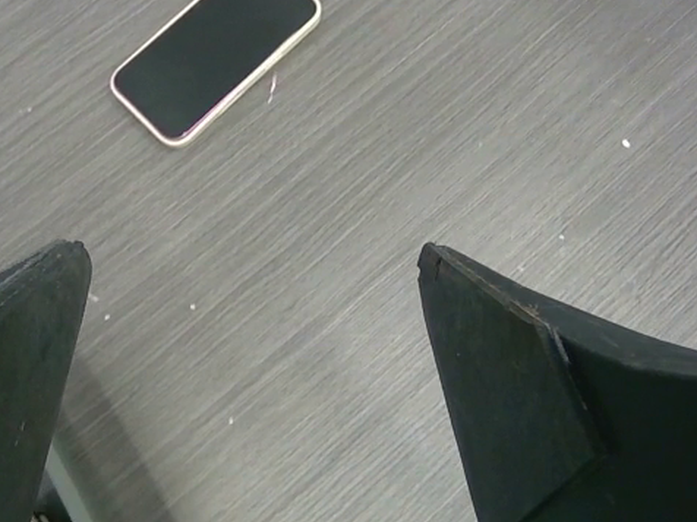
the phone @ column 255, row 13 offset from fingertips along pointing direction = 27.5 cm
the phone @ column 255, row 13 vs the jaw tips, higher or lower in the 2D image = higher
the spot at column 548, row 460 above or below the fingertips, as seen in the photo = below
